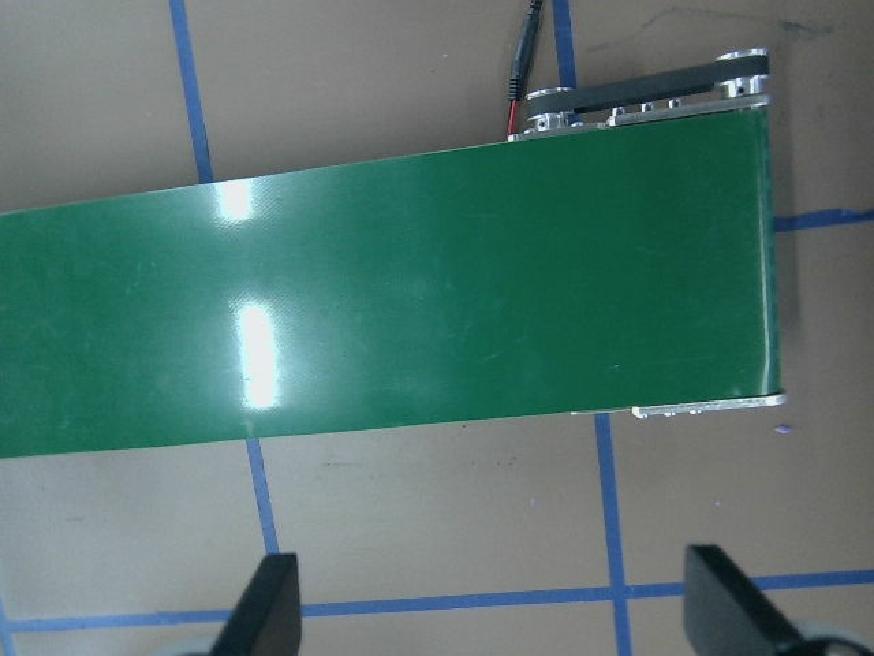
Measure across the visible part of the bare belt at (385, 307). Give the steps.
Real span ≈ 14.6 cm
Edge pixels: (374, 161), (395, 426)
Span in pixels = √((395 − 374)² + (426 − 161)²) = 266 px
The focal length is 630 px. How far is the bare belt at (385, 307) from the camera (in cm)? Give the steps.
Distance from the camera = focal length × real span ÷ span in pixels = 630 × 14.6 ÷ 266 = 34.6 cm
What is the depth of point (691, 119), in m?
0.32
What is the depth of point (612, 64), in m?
0.38
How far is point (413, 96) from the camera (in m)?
0.40
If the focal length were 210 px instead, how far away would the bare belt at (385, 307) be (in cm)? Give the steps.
Distance from the camera = focal length × real span ÷ span in pixels = 210 × 14.6 ÷ 266 = 11.5 cm
